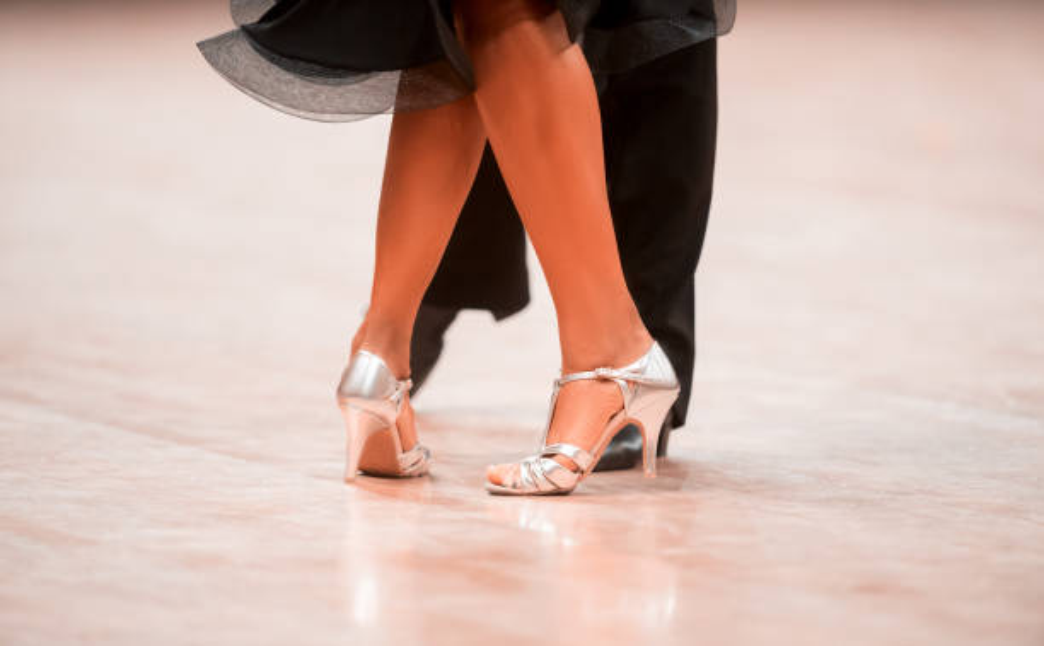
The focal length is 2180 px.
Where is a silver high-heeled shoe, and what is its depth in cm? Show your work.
Location: (637, 409)
Opposite edges: (500, 495), (672, 370)
Apparent size = √((672 - 500)² + (495 - 370)²) = 213 px
Physical size ≈ 22.0 cm
Depth = focal length · physical size / apparent size = 2180 · 22.0 / 213 = 225.2 cm
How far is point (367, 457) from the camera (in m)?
2.296
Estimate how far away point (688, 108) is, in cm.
245.1
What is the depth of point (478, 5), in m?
2.155
